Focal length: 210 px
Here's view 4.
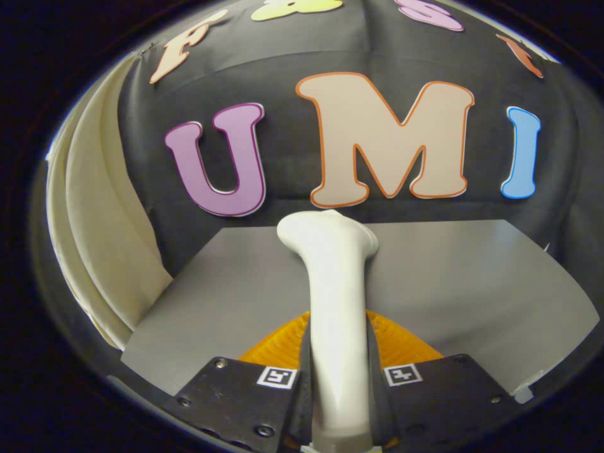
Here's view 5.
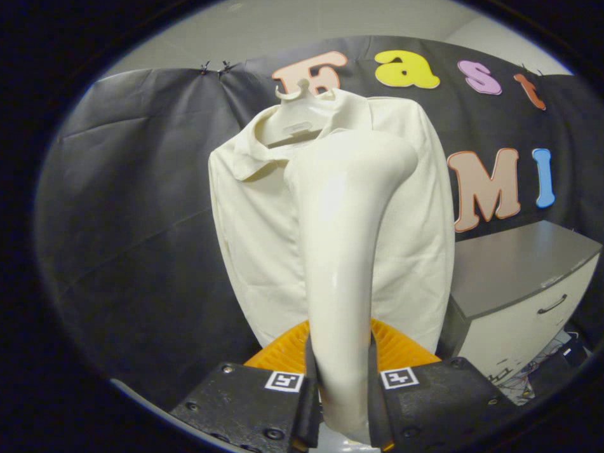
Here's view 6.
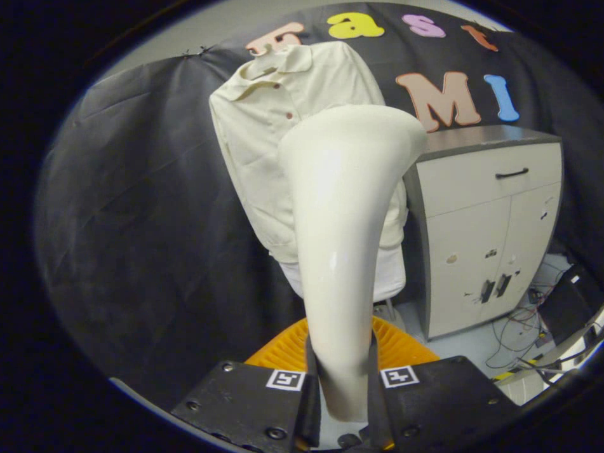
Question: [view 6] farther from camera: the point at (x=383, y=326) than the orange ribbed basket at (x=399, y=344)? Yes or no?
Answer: yes

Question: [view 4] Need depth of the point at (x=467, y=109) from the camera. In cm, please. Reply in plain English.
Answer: 26.8 centimetres from the camera.

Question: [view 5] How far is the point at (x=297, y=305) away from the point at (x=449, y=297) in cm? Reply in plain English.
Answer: Approximately 29.1 centimetres.

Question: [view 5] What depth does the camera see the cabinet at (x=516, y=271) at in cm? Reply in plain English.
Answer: Maybe 24.9 centimetres.

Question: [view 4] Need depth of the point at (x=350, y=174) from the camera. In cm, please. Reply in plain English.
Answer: Close to 41.4 centimetres.

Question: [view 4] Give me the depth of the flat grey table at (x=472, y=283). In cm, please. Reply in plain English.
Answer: Looks like 17.4 centimetres.

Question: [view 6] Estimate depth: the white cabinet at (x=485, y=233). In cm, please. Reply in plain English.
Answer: I'd estimate 35.8 centimetres.

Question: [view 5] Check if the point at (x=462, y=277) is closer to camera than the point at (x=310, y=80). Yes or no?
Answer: yes

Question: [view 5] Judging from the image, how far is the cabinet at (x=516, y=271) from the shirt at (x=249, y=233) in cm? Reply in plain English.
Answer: Roughly 54.4 centimetres.

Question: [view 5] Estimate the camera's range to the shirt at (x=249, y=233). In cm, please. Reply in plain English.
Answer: Depth: 34.2 centimetres.

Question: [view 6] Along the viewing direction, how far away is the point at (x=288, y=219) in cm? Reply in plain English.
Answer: Somewhere near 49.4 centimetres.

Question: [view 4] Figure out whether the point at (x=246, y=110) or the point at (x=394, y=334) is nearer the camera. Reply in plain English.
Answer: The point at (x=394, y=334) is the nearer one.

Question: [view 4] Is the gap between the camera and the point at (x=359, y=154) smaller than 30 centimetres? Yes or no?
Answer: no

